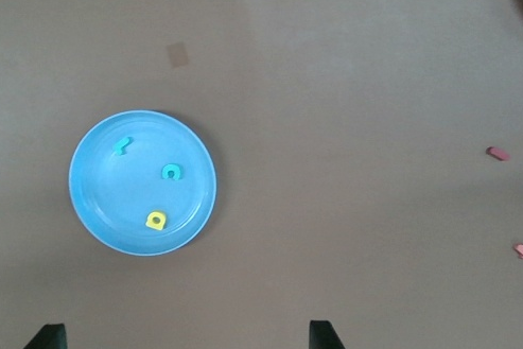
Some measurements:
* **left-right and up-down from the tool axis to the blue plate seen at [141, 169]:** 9.3 cm to the left and 3.7 cm up
* **axial distance tip to the blue plate seen at [141, 169]:** 40.5 cm
